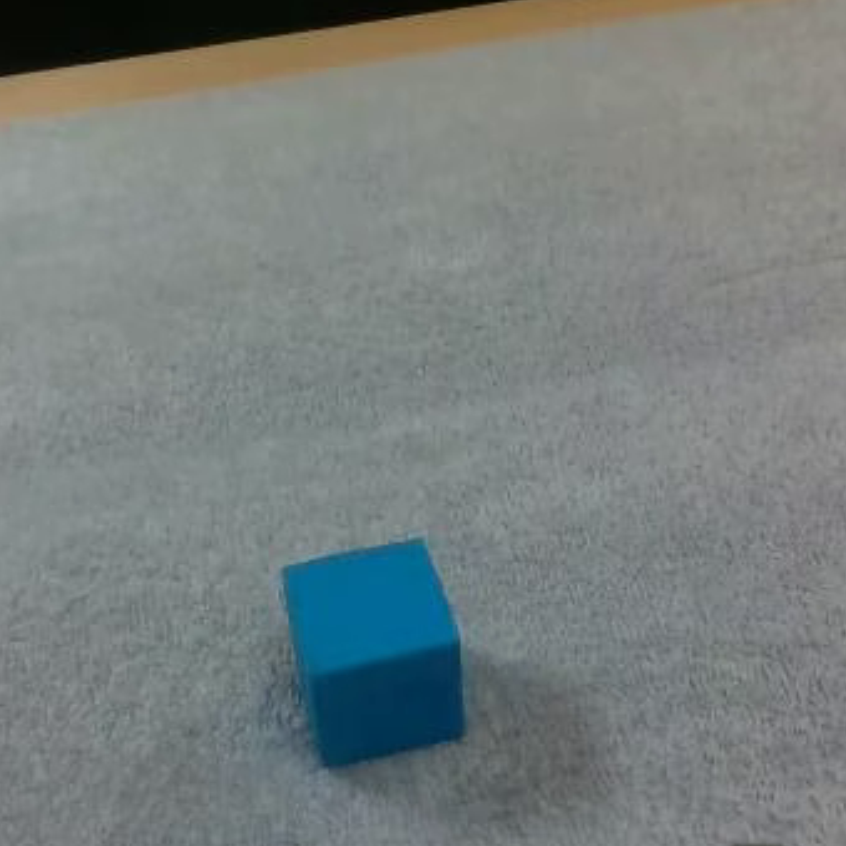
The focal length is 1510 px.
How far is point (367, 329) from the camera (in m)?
0.515
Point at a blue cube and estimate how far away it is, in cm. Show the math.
Location: (371, 623)
Opposite edges: (354, 550), (400, 749)
Apparent size = √((400 − 354)² + (749 − 550)²) = 204 px
True size ≈ 5.1 cm
Depth = focal length × true size ÷ apparent size = 1510 × 5.1 ÷ 204 = 37.7 cm
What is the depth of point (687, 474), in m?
0.453
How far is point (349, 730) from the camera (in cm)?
37.2
